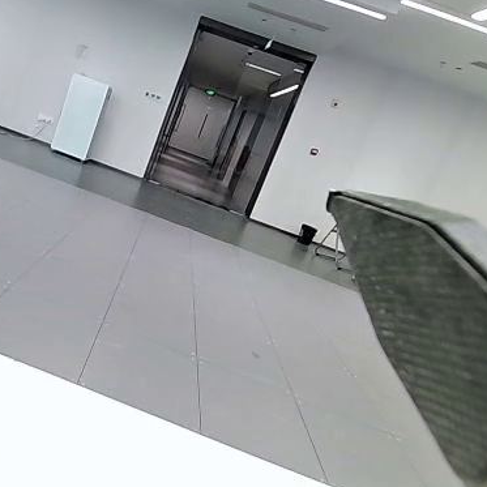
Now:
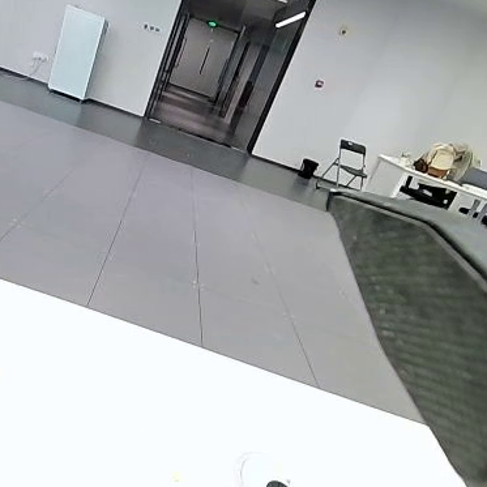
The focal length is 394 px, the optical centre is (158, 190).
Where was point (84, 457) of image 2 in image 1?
out of view
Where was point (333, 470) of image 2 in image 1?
out of view
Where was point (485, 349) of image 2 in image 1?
on the gripper
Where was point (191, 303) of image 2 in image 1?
[188, 377]
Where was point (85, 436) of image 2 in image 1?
out of view
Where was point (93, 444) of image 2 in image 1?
out of view
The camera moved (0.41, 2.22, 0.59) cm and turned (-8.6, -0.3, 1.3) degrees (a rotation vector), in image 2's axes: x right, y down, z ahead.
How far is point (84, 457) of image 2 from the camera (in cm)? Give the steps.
Match in image 1: out of view, so can't triangulate
Estimated depth ~ 28.8 cm
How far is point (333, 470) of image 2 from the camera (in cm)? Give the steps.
Match in image 1: out of view, so can't triangulate
Estimated depth ~ 34.2 cm
